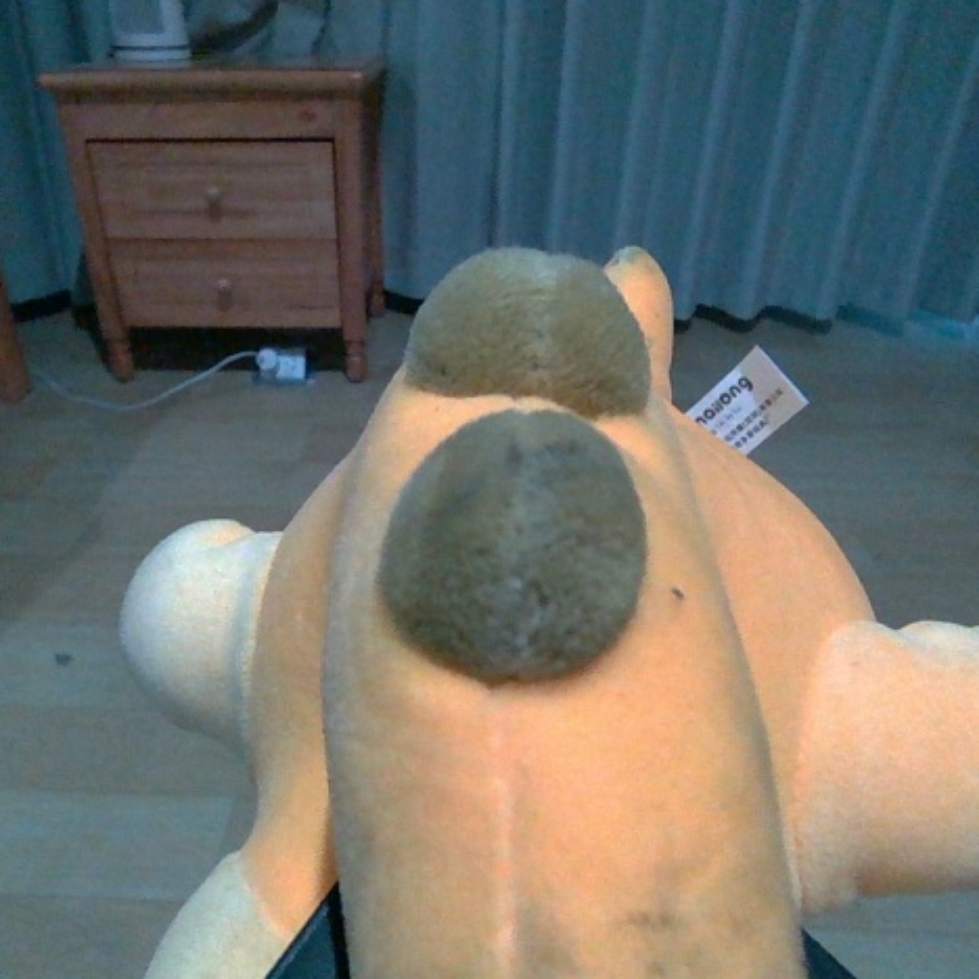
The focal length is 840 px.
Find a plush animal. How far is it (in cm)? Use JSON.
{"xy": [557, 687], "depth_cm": 6.8}
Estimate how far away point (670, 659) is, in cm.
7.2
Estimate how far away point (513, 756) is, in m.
0.066
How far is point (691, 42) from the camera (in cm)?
146.3
